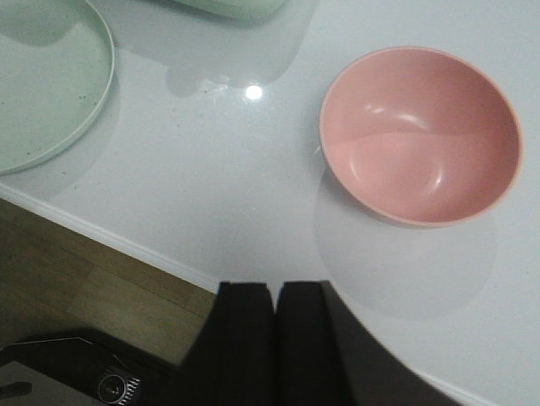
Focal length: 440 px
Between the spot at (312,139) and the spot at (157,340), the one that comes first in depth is the spot at (312,139).
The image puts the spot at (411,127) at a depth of 34 cm.
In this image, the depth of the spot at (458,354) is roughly 30 cm.
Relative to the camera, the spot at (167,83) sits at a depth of 37 cm.
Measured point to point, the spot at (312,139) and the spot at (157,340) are 84 cm apart.
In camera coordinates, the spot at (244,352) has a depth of 8 cm.
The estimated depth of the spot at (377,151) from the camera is 34 cm.
